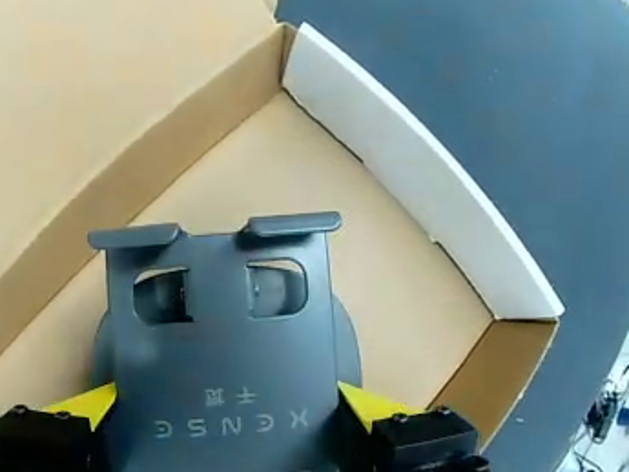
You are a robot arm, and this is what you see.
Input: For this image, determine the depth of the point at (6, 372).
Output: roughly 10.2 centimeters
Input: depth of the grey metal phone stand @ (225, 341)
Output: roughly 8.6 centimeters
Input: I'm trying to tell which is farther from the camera, the point at (236, 166) or the point at (143, 71).
Output: the point at (236, 166)
Input: Estimate how far from the lens the point at (398, 194) is.
Output: roughly 14.6 centimeters
Input: Say whether the point at (8, 256) is located less than 13 centimeters from the camera that shot this. (yes/no)
Output: yes
Input: How far is the point at (400, 339) from where the picture was taken?
Output: roughly 14.2 centimeters
Input: Quick sanity check: the point at (24, 378) more than 20 centimeters out from the camera? (yes/no)
Output: no
